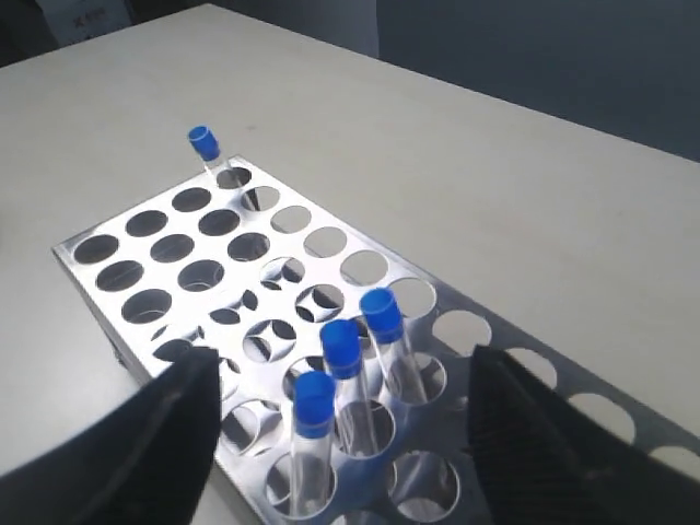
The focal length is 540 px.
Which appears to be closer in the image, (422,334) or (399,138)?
(422,334)

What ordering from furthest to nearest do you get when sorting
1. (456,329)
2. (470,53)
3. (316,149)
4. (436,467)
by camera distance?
(470,53), (316,149), (456,329), (436,467)

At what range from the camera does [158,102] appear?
0.60 meters

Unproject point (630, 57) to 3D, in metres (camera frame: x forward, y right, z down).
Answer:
(0.691, 0.358, -0.231)

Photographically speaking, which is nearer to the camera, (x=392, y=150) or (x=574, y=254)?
(x=574, y=254)

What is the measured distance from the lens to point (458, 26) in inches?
35.60

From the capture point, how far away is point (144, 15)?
5.309 ft

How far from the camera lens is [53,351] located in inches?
12.73

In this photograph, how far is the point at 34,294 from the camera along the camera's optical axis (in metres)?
0.36

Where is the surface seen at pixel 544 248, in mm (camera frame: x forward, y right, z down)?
(357, 129, 6)

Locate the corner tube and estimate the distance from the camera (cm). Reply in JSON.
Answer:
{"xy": [202, 144], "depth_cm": 27.1}

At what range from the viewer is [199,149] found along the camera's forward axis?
27.3cm

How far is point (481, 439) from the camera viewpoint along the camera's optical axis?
110mm

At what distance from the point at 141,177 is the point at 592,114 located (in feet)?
2.03

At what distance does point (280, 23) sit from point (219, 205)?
1.24 m

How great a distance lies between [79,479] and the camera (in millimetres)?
67

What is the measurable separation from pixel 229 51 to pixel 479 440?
689mm

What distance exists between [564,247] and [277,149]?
0.26m
